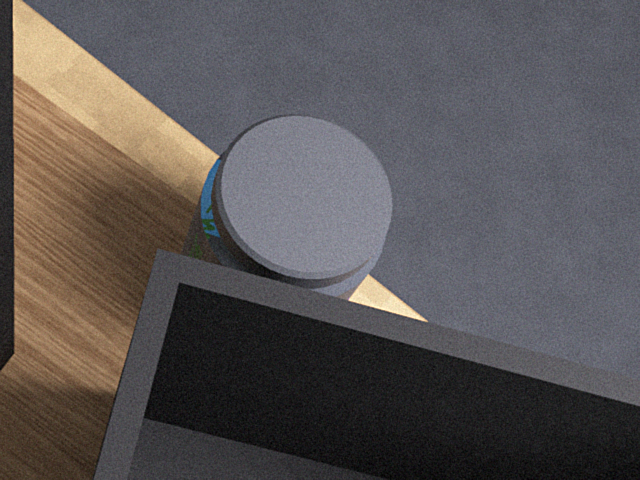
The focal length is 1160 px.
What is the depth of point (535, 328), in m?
1.405
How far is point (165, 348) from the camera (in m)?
0.420
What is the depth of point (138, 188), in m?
0.555
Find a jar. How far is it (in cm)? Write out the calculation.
Location: (294, 206)
Edge pixels: (208, 174), (389, 224)
Span in pixels = √((389 - 208)² + (224 - 174)²) = 188 px
Real span ≈ 7.5 cm
Distance from the camera = focal length · real span / span in pixels = 1160 · 7.5 / 188 = 46.3 cm
